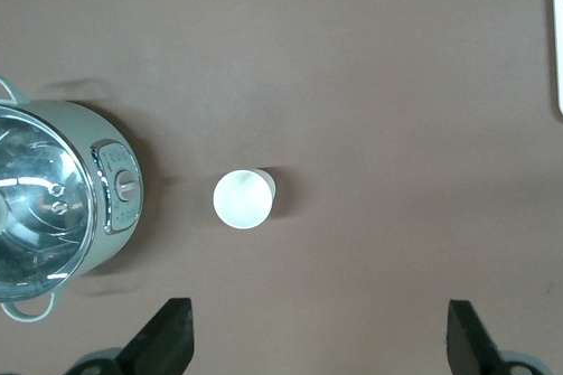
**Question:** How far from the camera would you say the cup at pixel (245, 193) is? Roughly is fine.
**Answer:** ~22 inches

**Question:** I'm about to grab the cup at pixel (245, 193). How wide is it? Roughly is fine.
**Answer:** ~3 inches

